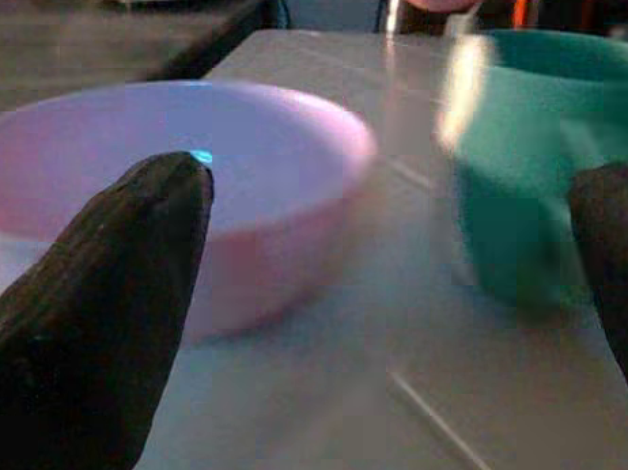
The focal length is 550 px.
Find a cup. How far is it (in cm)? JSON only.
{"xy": [543, 107], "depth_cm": 16.1}
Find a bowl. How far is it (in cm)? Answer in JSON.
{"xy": [277, 234], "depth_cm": 16.6}
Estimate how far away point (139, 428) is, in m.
0.071
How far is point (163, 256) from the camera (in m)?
0.077
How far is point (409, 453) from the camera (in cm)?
15.7
